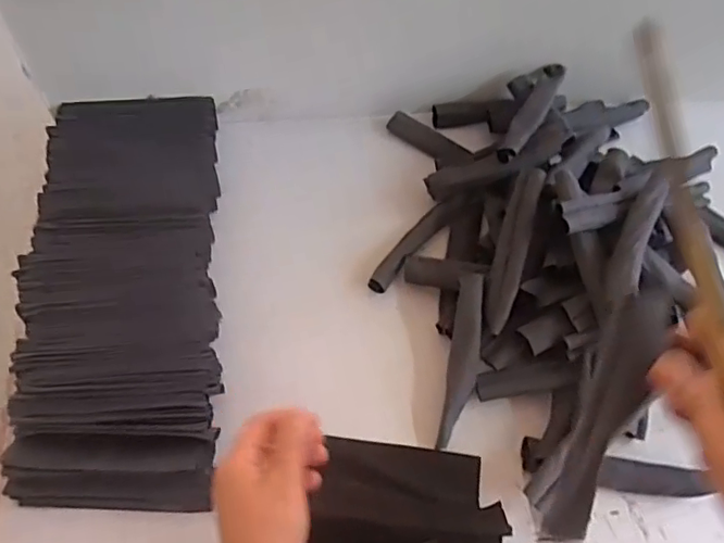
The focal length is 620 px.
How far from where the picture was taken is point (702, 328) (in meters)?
0.374

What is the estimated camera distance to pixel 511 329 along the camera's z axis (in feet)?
2.171

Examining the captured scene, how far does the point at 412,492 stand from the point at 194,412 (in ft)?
0.765

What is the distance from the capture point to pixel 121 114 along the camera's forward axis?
0.792m

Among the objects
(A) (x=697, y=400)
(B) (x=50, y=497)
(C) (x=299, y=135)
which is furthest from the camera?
(C) (x=299, y=135)

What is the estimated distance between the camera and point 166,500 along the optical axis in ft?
1.989

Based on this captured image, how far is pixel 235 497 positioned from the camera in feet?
1.276

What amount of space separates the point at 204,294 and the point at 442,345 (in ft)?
0.882

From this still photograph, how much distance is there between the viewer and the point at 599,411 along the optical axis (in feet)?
1.328

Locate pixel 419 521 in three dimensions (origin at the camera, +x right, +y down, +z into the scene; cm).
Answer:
(5.6, 24.6, 60.6)

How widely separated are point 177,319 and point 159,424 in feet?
0.354

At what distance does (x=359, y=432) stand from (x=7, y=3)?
59.7cm

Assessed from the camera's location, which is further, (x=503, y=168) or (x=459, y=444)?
(x=503, y=168)

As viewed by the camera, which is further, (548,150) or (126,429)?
(548,150)

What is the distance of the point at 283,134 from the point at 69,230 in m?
0.308

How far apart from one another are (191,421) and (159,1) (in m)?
0.492

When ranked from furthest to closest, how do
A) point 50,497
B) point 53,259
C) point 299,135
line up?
point 299,135 → point 53,259 → point 50,497

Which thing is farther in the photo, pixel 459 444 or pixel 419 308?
pixel 419 308

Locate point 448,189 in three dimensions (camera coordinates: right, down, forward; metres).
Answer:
(0.107, -0.101, 0.761)

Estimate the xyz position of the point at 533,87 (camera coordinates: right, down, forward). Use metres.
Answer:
(0.222, -0.239, 0.801)

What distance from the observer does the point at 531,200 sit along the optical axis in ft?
2.229

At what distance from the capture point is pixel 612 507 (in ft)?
2.067

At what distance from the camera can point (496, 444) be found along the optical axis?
2.128 feet
